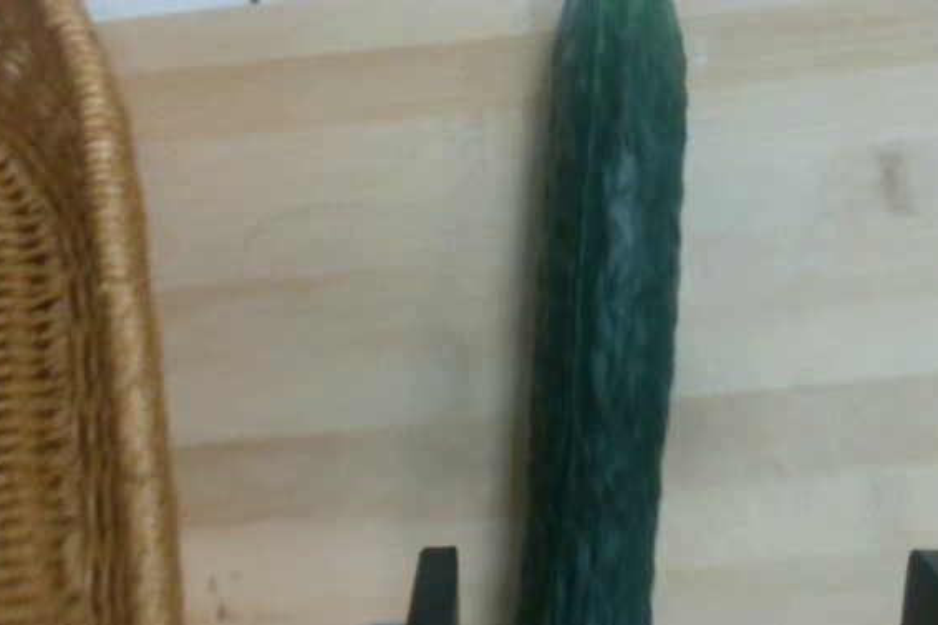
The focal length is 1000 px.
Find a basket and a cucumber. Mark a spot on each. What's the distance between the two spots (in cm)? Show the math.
Basket: at (80, 581), depth ~ 28.1 cm
Cucumber: at (605, 319), depth ~ 26.1 cm
Difference across the image ~ 16.1 cm
Depth difference = 28.1 - 26.1 = 2.0 cm
Straight-line distance = sqrt(difference across the image**2 + depth difference**2) = sqrt(16.1**2 + 2.0**2) = 16.2 cm
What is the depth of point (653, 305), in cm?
26.5
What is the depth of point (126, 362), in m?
0.222
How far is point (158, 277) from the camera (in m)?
0.304
